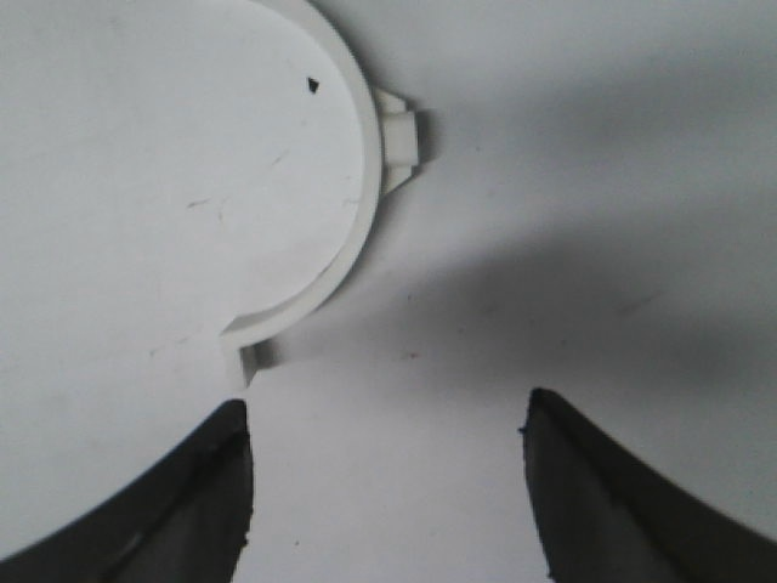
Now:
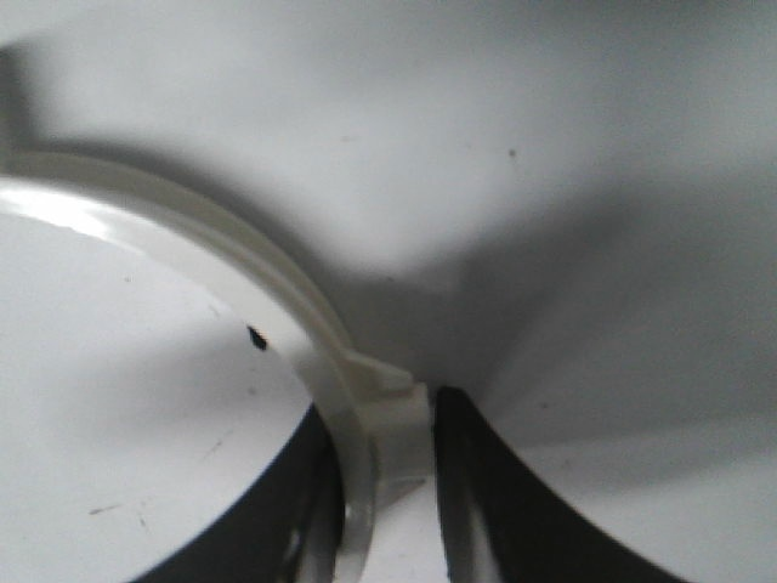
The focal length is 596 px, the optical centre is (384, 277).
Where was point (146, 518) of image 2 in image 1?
[224, 211]
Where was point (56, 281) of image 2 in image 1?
[197, 35]
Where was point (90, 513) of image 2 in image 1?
[188, 205]
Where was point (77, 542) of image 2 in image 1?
[175, 227]
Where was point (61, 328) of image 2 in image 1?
[194, 67]
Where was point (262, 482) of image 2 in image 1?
on the gripper
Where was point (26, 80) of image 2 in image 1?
out of view
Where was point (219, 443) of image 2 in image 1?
[278, 159]
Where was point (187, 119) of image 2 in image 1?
out of view
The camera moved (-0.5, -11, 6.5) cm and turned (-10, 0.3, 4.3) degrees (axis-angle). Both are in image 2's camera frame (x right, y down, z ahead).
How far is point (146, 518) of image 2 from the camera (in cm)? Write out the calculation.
Same point in image 1: (224, 211)
Lens distortion: small
Corrected for the turn = (224, 211) rotated by (10, -0.3, -4.3) degrees = (207, 115)
Shift in y = 115 − 518 = -403 px
Pixels from centre = 115 − 277 = -162 px
Depth = (focal length × move down − pixels from centre × move ahead) / shift = (596 × (-11) − (-162) × 6.5) / (-403) = (-6556 − (-1053)) / (-403) = -5503 / (-403) = 13.7 cm
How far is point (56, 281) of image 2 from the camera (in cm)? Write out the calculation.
Same point in image 1: (197, 35)
Lens distortion: small
Corrected for the turn = (197, 35) rotated by (10, -0.3, -4.3) degrees = (153, -80)
Shift in y = -80 − 281 = -361 px
Pixels from centre = -80 − 277 = -357 px
Depth = (focal length × move down − pixels from centre × move ahead) / shift = (596 × (-11) − (-357) × 6.5) / (-361) = (-6556 − (-2320.5)) / (-361) = -4235.5 / (-361) = 11.7 cm
